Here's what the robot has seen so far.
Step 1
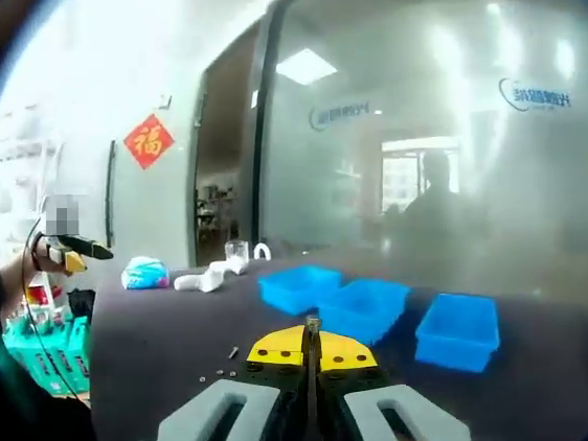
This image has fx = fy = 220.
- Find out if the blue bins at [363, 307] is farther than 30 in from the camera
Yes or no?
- no
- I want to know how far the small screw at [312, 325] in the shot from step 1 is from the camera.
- approx. 4.3 in
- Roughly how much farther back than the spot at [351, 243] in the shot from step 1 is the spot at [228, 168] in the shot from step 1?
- approx. 29.3 in
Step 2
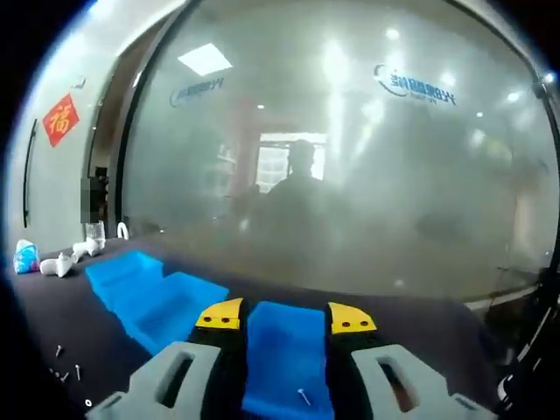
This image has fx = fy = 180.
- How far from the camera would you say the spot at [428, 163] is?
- approx. 12.7 in
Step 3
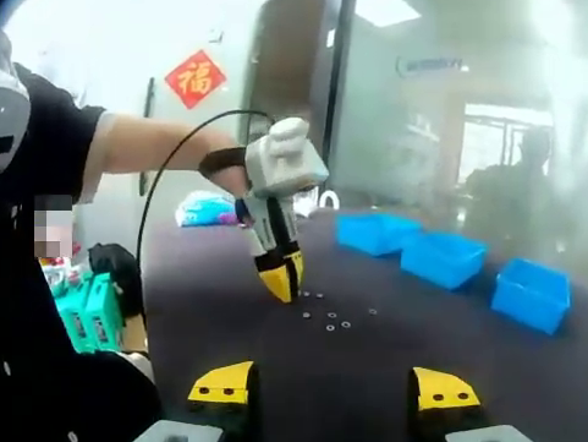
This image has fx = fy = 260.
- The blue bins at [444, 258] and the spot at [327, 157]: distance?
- approx. 29.3 in
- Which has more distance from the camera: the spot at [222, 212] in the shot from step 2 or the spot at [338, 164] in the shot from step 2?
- the spot at [222, 212] in the shot from step 2
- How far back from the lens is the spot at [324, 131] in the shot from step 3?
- approx. 38.4 in
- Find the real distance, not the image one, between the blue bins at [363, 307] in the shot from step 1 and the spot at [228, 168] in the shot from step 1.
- approx. 50.2 in
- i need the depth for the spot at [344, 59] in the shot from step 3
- approx. 35.7 in
